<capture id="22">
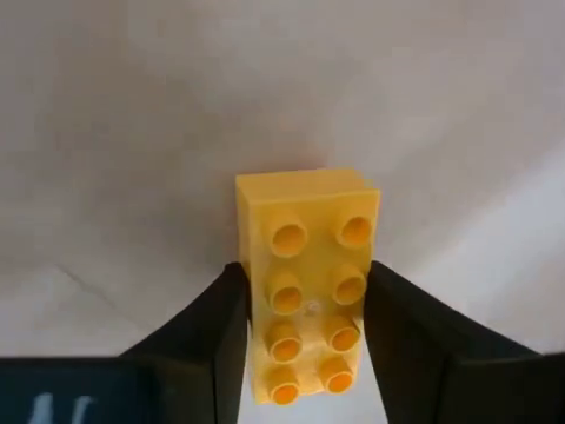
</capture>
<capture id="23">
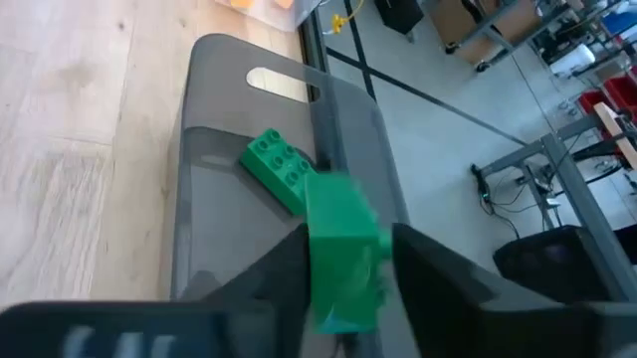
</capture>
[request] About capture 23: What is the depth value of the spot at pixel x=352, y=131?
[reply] about 25.2 centimeters
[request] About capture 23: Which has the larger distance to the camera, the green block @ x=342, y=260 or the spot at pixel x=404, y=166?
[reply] the spot at pixel x=404, y=166
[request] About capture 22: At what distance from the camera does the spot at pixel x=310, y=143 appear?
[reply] about 11.0 centimeters
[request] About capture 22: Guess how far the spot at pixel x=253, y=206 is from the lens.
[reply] about 8.6 centimeters
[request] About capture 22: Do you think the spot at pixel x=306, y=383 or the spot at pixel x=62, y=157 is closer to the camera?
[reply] the spot at pixel x=62, y=157
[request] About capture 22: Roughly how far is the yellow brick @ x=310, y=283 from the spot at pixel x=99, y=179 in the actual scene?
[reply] about 5.8 centimeters
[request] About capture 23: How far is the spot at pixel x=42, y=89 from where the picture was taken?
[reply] about 18.9 centimeters
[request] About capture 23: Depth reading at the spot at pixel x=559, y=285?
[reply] about 165.8 centimeters
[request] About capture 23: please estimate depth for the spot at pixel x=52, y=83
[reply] about 19.3 centimeters
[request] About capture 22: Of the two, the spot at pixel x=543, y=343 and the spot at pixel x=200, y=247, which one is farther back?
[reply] the spot at pixel x=543, y=343
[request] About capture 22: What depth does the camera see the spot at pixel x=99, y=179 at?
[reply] about 8.9 centimeters
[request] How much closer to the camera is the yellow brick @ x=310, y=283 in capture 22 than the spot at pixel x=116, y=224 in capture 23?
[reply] 8.4 centimeters
